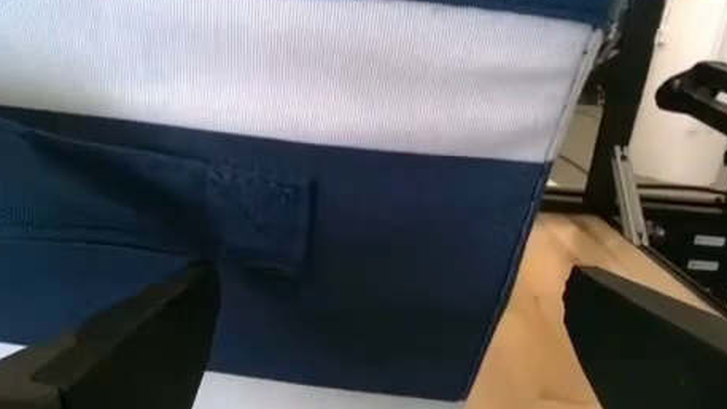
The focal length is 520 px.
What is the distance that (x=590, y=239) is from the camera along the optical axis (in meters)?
0.838

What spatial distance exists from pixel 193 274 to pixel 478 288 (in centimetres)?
6.4

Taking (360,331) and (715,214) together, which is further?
(715,214)

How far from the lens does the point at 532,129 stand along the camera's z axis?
103mm

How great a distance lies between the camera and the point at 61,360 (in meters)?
0.063

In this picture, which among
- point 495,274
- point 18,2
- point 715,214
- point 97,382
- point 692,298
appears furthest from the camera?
point 715,214

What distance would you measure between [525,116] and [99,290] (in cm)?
10.1

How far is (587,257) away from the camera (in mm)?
756

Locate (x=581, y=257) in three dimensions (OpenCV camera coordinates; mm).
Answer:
(313, 75, 753)

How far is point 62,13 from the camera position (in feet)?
0.302

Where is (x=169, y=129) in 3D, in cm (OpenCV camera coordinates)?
(-3.9, -1.5, 10.2)

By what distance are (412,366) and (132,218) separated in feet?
0.253

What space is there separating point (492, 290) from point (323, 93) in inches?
2.38

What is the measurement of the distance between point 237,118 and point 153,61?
0.062 feet

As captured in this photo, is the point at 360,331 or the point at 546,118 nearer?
the point at 546,118

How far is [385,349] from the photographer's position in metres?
0.131

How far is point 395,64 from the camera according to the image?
97mm

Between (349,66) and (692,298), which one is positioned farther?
(692,298)

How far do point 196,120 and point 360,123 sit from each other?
33 millimetres

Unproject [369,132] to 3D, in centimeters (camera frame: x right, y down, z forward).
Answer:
(0.1, -1.4, 10.3)

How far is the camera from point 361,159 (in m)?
0.106

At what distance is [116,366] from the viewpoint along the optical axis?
0.067 m

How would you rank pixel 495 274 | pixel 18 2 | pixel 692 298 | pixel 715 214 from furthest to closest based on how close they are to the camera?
1. pixel 715 214
2. pixel 692 298
3. pixel 495 274
4. pixel 18 2
